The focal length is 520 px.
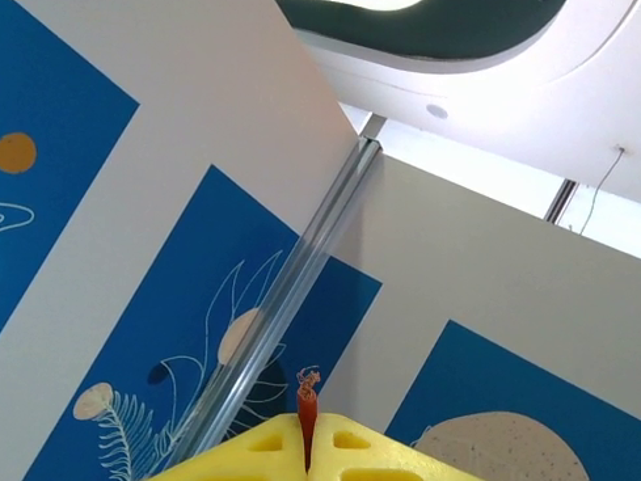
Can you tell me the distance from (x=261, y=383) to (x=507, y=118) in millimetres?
2378

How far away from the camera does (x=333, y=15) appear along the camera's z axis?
293.2 centimetres

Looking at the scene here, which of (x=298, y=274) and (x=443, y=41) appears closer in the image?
(x=298, y=274)

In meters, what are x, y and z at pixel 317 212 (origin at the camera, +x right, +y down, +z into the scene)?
(-0.005, -0.043, 0.820)

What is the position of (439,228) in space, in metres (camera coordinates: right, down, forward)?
(0.178, -0.017, 0.780)

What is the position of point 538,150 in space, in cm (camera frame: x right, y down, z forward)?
(119.3, -49.5, 287.7)

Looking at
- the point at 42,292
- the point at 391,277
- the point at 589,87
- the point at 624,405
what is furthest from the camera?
the point at 589,87

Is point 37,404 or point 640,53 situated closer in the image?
point 37,404

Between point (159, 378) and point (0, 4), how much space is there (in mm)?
469

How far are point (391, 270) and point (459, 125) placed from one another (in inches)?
98.35

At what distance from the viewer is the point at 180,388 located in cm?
71.6

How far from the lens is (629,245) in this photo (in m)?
2.817

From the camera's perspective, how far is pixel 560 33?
201.2cm

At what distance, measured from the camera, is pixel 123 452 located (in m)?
0.671

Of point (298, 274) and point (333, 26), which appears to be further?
point (333, 26)

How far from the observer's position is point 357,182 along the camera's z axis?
82.4cm

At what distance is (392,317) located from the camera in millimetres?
760

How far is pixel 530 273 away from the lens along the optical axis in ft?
2.350

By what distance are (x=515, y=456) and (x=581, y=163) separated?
249.0cm

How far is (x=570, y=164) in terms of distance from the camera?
9.287 ft

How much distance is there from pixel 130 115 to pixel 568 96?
2.306 m

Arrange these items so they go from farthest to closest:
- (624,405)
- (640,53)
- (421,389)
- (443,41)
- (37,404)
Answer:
(443,41) → (640,53) → (421,389) → (624,405) → (37,404)

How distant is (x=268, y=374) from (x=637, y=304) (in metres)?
0.517
